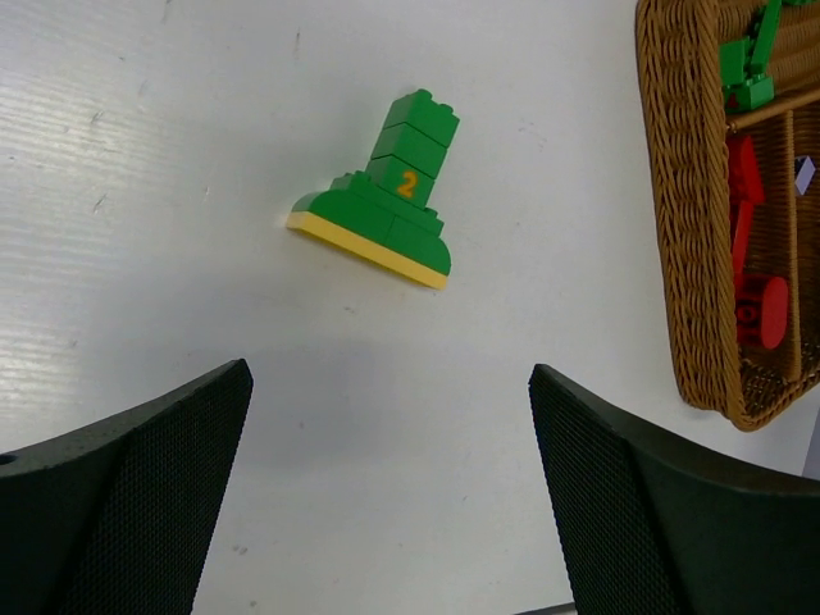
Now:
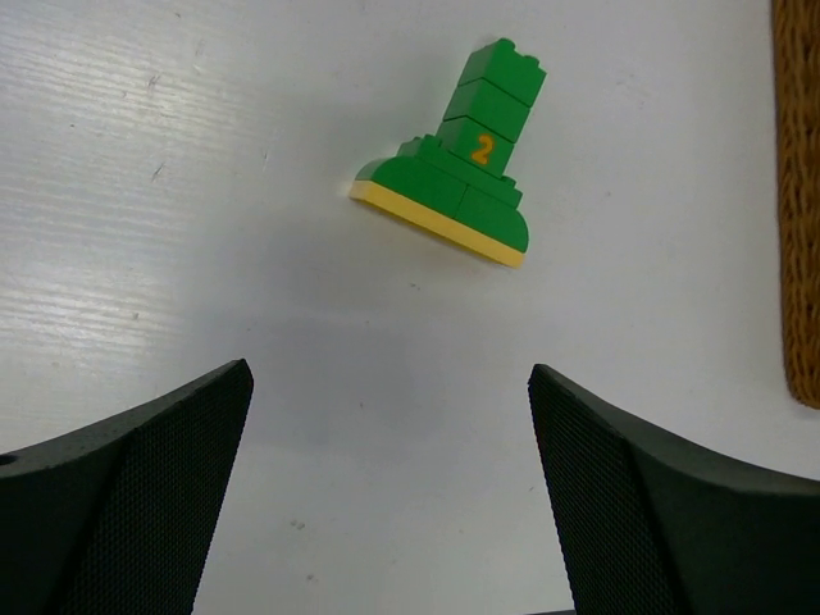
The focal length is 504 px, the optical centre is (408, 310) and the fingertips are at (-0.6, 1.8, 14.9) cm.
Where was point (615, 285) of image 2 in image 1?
[528, 304]
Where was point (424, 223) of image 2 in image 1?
[357, 250]
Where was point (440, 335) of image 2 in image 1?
[373, 355]
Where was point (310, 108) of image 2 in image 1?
[249, 146]
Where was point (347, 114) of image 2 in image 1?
[283, 152]
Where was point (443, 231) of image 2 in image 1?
[375, 257]
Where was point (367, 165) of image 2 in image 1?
[302, 198]
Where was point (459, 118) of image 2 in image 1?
[386, 157]
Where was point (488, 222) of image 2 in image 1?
[414, 248]
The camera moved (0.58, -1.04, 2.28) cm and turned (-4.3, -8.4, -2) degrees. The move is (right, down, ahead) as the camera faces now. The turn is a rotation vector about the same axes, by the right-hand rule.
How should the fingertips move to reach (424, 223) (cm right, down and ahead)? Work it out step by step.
Match in image 1: (357, 250)
Lens distortion: small
Corrected for the turn = (357, 250) rotated by (4.3, 8.4, 2) degrees = (434, 211)
Parallax in y = 211 - 223 = -12 px
Pixels from centre = 211 - 310 = -99 px
Depth = (focal length · move down - pixels from centre · move ahead) / parallax = (504 · (-1.04) - (-99) · 2.28) / (-12) = (-524.16 - (-225.72)) / (-12) = -298.44 / (-12) = 24.9 cm
Right of the camera = (x - centre x) · depth / focal length = (424 - 408) · 24.9 / 504 = 0.8 cm
Down from the camera = (y - centre y) · depth / focal length = (223 - 310) · 24.9 / 504 = -4.3 cm
Offset = (right, down, depth) - fingertips = (0.8, -4.3, 24.9) - (-0.6, 1.8, 14.9) = (1.4, -6.1, 10.0) cm
If I closed now, would that point be between the fingertips? no
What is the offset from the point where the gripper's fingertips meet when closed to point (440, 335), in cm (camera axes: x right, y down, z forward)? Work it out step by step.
Match in image 1: (373, 355)
Lens distortion: small
Corrected for the turn = (373, 355) rotated by (4.3, 8.4, 2) degrees = (446, 317)
Parallax in y = 317 - 335 = -18 px
Pixels from centre = 317 - 310 = 7 px
Depth = (focal length · move down - pixels from centre · move ahead) / parallax = (504 · (-1.04) - 7 · 2.28) / (-18) = (-524.16 - 15.96) / (-18) = -540.12 / (-18) = 30.0 cm
Right of the camera = (x - centre x) · depth / focal length = (440 - 408) · 30.0 / 504 = 1.9 cm
Down from the camera = (y - centre y) · depth / focal length = (335 - 310) · 30.0 / 504 = 1.5 cm
Offset = (right, down, depth) - fingertips = (1.9, 1.5, 30.0) - (-0.6, 1.8, 14.9) = (2.5, -0.3, 15.1) cm
If I closed now, would that point be between the fingertips? no
